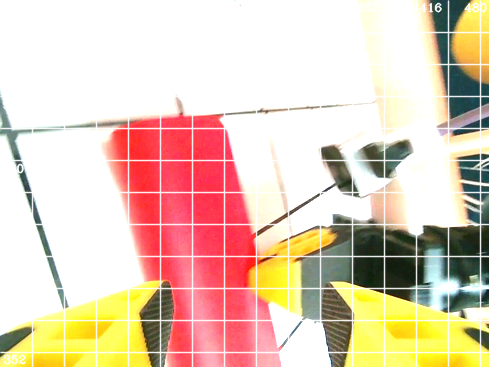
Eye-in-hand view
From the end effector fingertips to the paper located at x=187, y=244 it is 7.9 centimeters.
